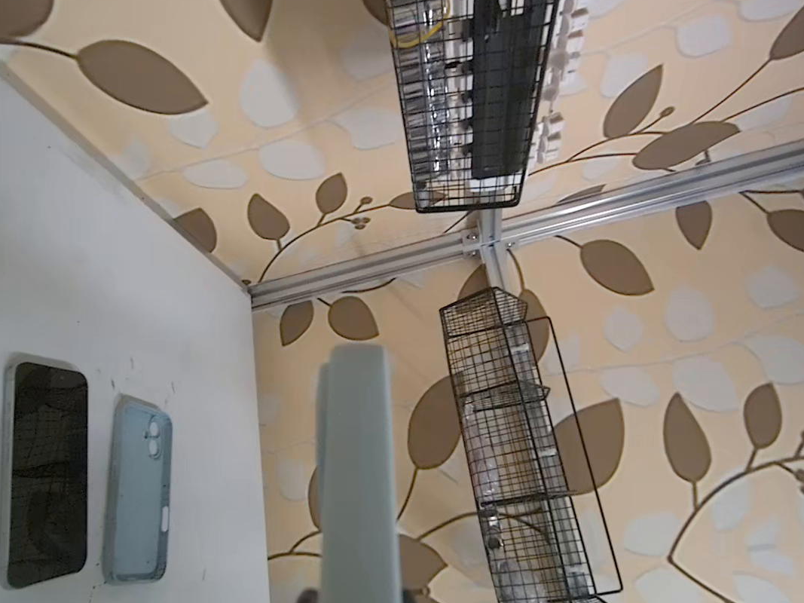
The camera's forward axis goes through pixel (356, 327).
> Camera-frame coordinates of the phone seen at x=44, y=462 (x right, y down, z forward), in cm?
-23.4, 9.1, 37.7
